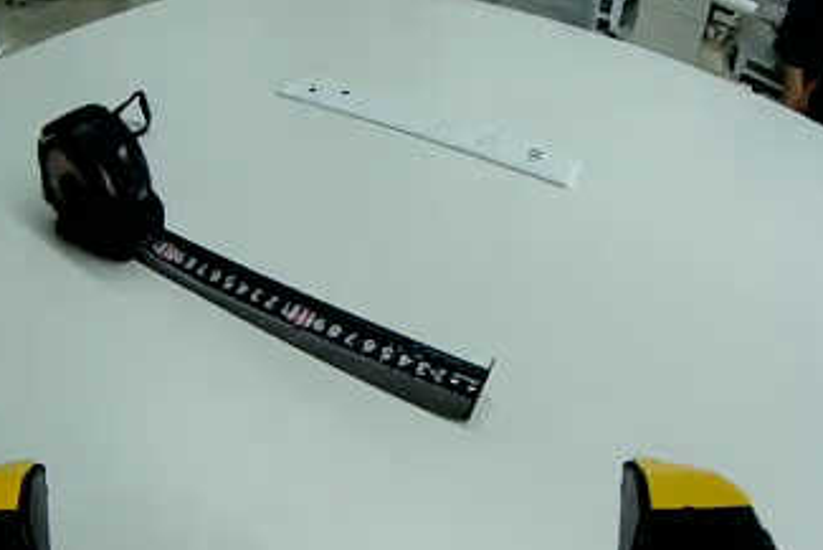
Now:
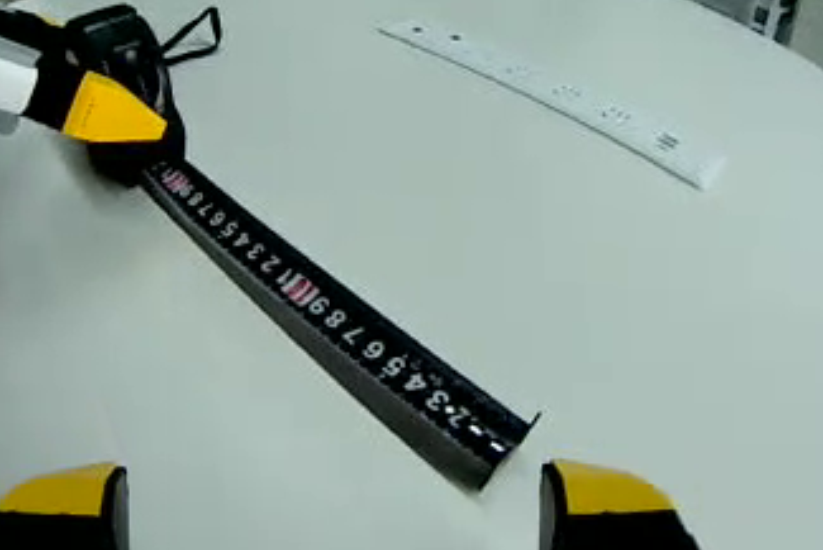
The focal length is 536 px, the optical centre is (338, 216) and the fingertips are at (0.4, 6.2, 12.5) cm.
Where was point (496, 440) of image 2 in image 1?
[469, 383]
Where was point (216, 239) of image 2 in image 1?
[220, 291]
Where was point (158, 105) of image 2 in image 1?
[143, 193]
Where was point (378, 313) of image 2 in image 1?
[364, 319]
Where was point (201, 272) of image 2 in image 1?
[209, 316]
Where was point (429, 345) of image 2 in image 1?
[405, 334]
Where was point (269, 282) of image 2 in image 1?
[276, 315]
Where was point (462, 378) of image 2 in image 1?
[435, 351]
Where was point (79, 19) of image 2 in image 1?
[62, 124]
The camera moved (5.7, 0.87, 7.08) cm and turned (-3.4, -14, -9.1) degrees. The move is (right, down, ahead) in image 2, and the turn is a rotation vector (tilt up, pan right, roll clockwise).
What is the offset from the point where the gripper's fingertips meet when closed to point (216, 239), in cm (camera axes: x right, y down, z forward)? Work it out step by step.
In image 1: (220, 291)
Lens distortion: small
Corrected for the turn = (220, 291) rotated by (3.4, 14, 9.1) degrees = (345, 249)
Shift in x = 345 − 216 = 129 px
Pixels from centre = 345 − 338 = 7 px
Depth = (focal length × move right − pixels from centre × move ahead) ÷ shift = (536 × 5.7 − 7 × 7.08) ÷ 129 = (3055.2 − 49.56) ÷ 129 = 3005.64 ÷ 129 = 23.3 cm
Right of the camera = (x − centre x) × depth ÷ focal length = (216 − 338) × 23.3 ÷ 536 = -5.3 cm
Down from the camera = (y − centre y) × depth ÷ focal length = (239 − 216) × 23.3 ÷ 536 = 1.0 cm
Offset = (right, down, depth) − fingertips = (-5.3, 1.0, 23.3) − (0.4, 6.2, 12.5) = (-5.7, -5.2, 10.8) cm
If I closed now, would that point be between the fingertips? no
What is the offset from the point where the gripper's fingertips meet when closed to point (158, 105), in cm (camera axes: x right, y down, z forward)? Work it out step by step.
In image 1: (143, 193)
Lens distortion: small
Corrected for the turn = (143, 193) rotated by (3.4, 14, 9.1) degrees = (289, 144)
Shift in x = 289 − 158 = 131 px
Pixels from centre = 289 − 338 = -49 px
Depth = (focal length × move right − pixels from centre × move ahead) ÷ shift = (536 × 5.7 − (-49) × 7.08) ÷ 131 = (3055.2 − (-346.92)) ÷ 131 = 3402.12 ÷ 131 = 26.0 cm
Right of the camera ≈ -9.3 cm
Down from the camera ≈ -5.7 cm
Offset = (right, down, depth) − fingertips = (-9.3, -5.7, 26.0) − (0.4, 6.2, 12.5) = (-9.7, -11.9, 13.5) cm
If I closed now, would that point be between the fingertips? no
